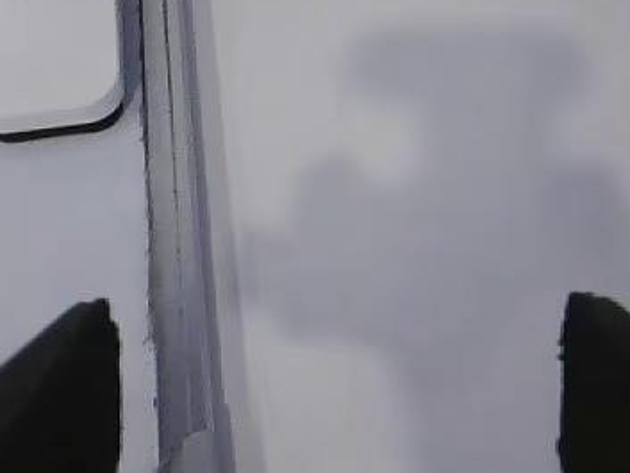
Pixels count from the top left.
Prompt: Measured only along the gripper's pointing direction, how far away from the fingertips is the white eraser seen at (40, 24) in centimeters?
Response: 24.7 centimeters more.

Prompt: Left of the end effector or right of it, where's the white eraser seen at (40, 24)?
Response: That's left.

